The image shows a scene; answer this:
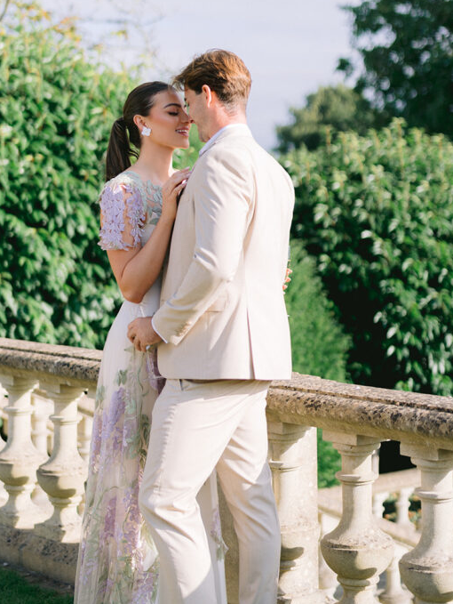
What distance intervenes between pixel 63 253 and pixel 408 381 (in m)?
3.31

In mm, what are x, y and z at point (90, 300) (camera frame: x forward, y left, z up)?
(7675, 1076, 14)

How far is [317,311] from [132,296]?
5597 millimetres

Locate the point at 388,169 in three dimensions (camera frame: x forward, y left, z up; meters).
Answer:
(9.26, -1.52, 1.25)

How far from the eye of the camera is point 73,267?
740cm

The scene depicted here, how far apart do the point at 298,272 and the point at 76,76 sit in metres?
2.54

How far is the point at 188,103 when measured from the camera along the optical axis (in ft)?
9.91

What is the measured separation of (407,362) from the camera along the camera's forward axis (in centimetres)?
884

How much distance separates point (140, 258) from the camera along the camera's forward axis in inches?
123

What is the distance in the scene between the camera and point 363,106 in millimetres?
26334

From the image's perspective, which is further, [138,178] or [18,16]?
[18,16]

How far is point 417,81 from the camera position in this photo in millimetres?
24092

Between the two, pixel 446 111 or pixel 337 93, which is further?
pixel 337 93

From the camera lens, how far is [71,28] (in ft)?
40.3

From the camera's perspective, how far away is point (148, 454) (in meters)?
3.01

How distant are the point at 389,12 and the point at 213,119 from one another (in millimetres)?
22185

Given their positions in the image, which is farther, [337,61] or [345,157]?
[337,61]

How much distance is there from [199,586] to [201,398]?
0.56 meters

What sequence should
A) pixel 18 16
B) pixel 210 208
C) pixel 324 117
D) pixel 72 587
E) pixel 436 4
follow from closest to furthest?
pixel 210 208
pixel 72 587
pixel 18 16
pixel 436 4
pixel 324 117

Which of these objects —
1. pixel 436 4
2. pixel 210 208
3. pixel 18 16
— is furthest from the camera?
pixel 436 4

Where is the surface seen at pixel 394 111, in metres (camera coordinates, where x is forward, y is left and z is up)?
(25.12, -4.30, 4.86)

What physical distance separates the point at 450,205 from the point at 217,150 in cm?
641

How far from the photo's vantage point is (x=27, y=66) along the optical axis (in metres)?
7.47
